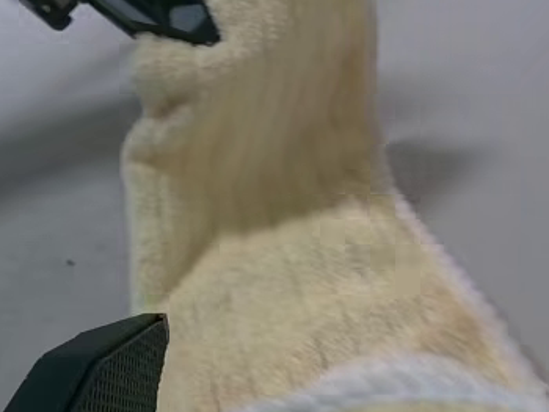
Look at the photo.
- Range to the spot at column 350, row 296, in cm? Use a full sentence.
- Relative to the camera, the spot at column 350, row 296 sits at a depth of 21.2 cm.
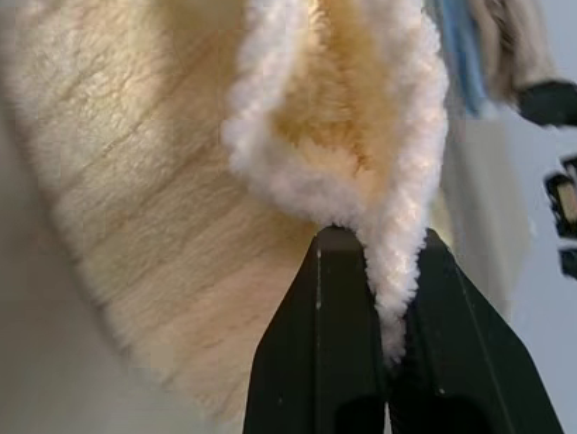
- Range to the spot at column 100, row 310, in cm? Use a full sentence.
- Relative to the camera, the spot at column 100, row 310 sits at a depth of 13.2 cm.
